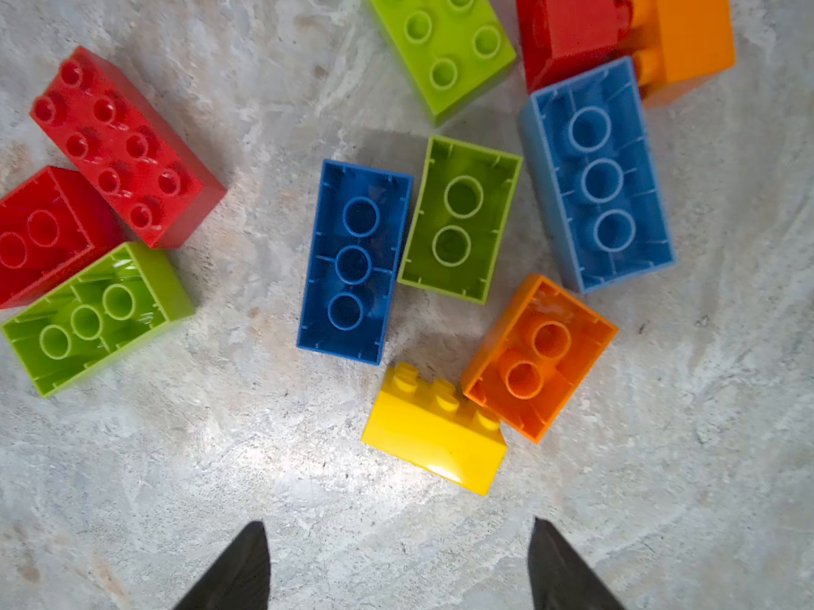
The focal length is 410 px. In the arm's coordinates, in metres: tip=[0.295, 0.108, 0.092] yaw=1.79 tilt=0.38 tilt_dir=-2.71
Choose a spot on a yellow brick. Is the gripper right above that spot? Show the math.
Yellow brick: at (429, 426)
Spot straight below the gripper: (407, 444)
Gap right in the image: about 0.008 m
Gap up in the image: about 0.007 m
Image right, in the arm's axes = (cos(yaw), sin(yaw)) = (cos(1.79), sin(1.79)) = (-0.217, 0.976)
Image up, in the arm's axes = (-sin(yaw), cos(yaw)) = (-0.976, -0.217)
Move = gap right * image right + gap up * image up = 0.008 * (-0.217, 0.976) + 0.007 * (-0.976, -0.217) = (-0.009, 0.006) m
New position = tip + move = (0.295, 0.108) + (-0.009, 0.006) = (0.286, 0.114) m
Distance to move = sqrt((-0.009)^2 + 0.006^2) = 0.011 m
Lined up (within 0.02 m)? 0.011 < 0.02, so yes
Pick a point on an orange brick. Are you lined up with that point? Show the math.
Orange brick: at (547, 339)
Spot straight below the gripper: (407, 444)
Gap right in the image: about 0.050 m
Gap up in the image: about 0.033 m
Image right, in the arm's axes = (cos(yaw), sin(yaw)) = (cos(1.79), sin(1.79)) = (-0.217, 0.976)
Image up, in the arm's axes = (-sin(yaw), cos(yaw)) = (-0.976, -0.217)
Move = gap right * image right + gap up * image up = 0.050 * (-0.217, 0.976) + 0.033 * (-0.976, -0.217) = (-0.043, 0.042) m
New position = tip + move = (0.295, 0.108) + (-0.043, 0.042) = (0.252, 0.150) m
Distance to move = sqrt((-0.043)^2 + 0.042^2) = 0.060 m
Lined up (within 0.02 m)? 0.060 >= 0.02, so no
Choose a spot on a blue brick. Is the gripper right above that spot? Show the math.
Blue brick: at (583, 126)
Spot straight below the gripper: (407, 444)
Gap right in the image: about 0.058 m
Gap up in the image: about 0.102 m
Image right, in the arm's axes = (cos(yaw), sin(yaw)) = (cos(1.79), sin(1.79)) = (-0.217, 0.976)
Image up, in the arm's axes = (-sin(yaw), cos(yaw)) = (-0.976, -0.217)
Move = gap right * image right + gap up * image up = 0.058 * (-0.217, 0.976) + 0.102 * (-0.976, -0.217) = (-0.112, 0.034) m
New position = tip + move = (0.295, 0.108) + (-0.112, 0.034) = (0.183, 0.142) m
Distance to move = sqrt((-0.112)^2 + 0.034^2) = 0.117 m
Lined up (within 0.02 m)? 0.117 >= 0.02, so no
